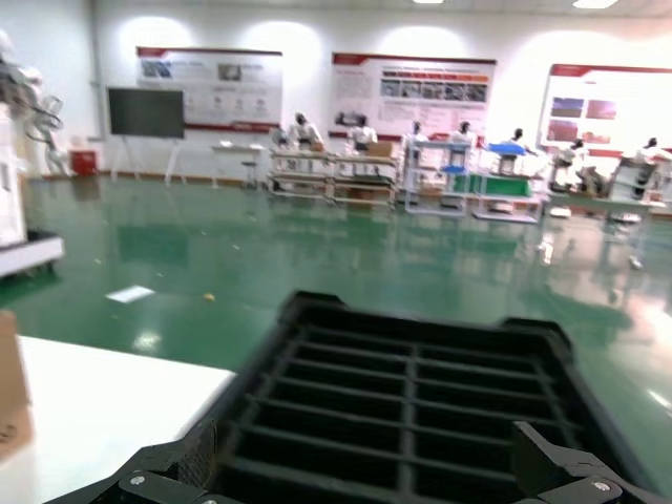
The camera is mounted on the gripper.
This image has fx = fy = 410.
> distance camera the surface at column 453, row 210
603 cm
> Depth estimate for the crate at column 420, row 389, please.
43 cm
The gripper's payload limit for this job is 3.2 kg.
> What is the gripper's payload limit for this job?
3.2 kg
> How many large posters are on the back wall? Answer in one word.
Three
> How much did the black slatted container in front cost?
The photo can't show what the container cost.
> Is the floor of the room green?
Yes, it is green.
